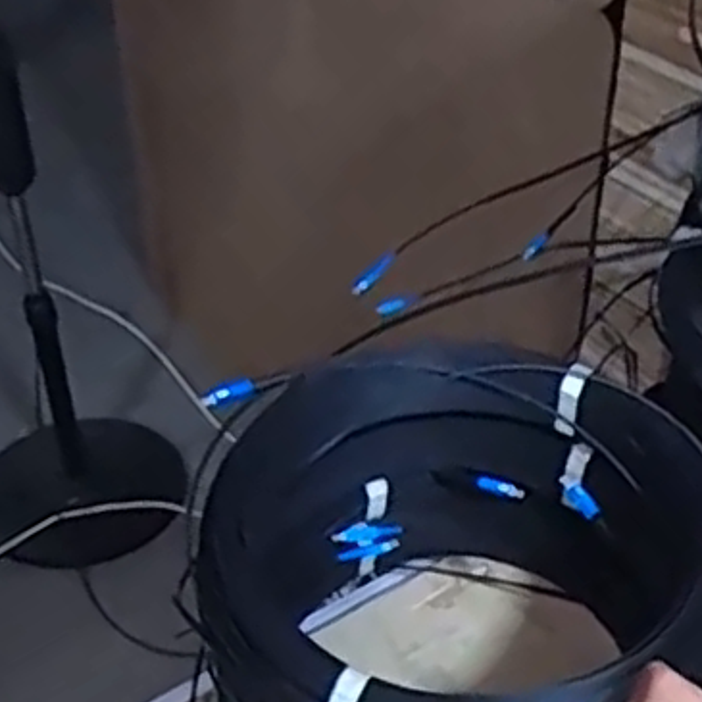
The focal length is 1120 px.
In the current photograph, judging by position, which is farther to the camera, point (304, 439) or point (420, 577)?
point (420, 577)

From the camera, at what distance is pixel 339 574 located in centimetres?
81.2

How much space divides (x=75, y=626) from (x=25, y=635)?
79 mm

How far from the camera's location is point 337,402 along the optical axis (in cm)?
73.8

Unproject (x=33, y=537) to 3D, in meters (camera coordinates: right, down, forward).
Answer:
(-0.550, 0.328, 1.955)

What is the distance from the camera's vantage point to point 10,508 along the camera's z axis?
6.612 ft

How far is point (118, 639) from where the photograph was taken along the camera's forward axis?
70.57 inches

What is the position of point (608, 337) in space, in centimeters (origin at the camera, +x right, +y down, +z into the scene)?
(29.9, -1.4, 128.5)

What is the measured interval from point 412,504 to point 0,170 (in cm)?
104.0

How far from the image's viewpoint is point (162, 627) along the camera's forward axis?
1.79m

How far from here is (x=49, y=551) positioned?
1939 millimetres

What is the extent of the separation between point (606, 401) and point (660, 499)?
0.247 ft

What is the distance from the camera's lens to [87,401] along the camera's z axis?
2.40 m

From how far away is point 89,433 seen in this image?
2.12 metres

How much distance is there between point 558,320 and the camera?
50.63 inches

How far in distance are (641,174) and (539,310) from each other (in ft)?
0.61

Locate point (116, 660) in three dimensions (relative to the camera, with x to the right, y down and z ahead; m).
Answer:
(-0.375, 0.497, 1.767)

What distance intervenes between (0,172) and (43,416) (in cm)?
67.2

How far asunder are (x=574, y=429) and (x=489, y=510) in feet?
0.36
